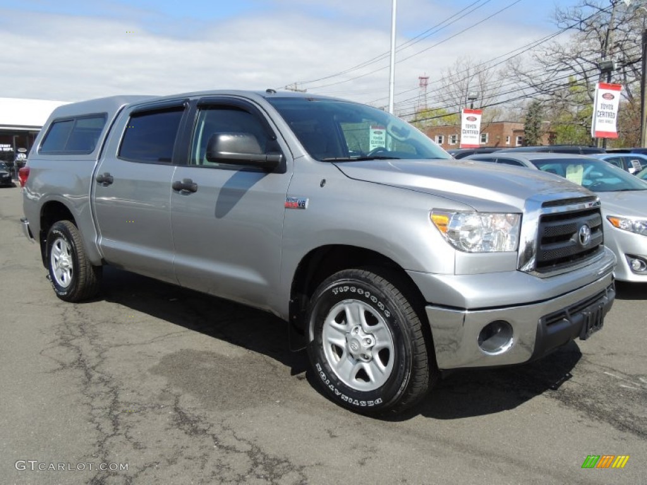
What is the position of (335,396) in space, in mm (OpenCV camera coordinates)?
(72, 957, 3543)

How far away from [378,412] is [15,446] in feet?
6.63

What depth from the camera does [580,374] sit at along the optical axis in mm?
4070

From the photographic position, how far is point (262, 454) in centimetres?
304

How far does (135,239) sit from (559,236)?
11.1 feet

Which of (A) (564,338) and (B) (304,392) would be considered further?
(B) (304,392)

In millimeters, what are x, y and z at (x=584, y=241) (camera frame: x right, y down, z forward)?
(1584, -6, 3475)

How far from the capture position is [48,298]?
635cm

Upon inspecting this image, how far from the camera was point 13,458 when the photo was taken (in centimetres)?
300

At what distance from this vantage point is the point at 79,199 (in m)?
5.50

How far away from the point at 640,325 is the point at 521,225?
2955 mm

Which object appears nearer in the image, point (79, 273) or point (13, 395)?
point (13, 395)

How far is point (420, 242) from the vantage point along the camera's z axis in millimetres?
3027

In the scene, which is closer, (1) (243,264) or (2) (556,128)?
(1) (243,264)

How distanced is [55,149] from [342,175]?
4.12 meters

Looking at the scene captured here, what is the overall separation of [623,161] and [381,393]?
36.3 ft

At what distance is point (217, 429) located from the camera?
3301 millimetres

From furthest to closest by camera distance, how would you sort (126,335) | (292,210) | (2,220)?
1. (2,220)
2. (126,335)
3. (292,210)

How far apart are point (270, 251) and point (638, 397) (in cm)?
257

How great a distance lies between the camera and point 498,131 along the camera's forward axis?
6838cm

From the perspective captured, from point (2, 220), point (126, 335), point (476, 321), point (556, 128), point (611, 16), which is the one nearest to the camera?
point (476, 321)

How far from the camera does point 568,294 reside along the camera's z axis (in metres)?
3.18

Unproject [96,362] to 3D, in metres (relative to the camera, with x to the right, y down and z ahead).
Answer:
(-1.74, 0.92, 4.38)
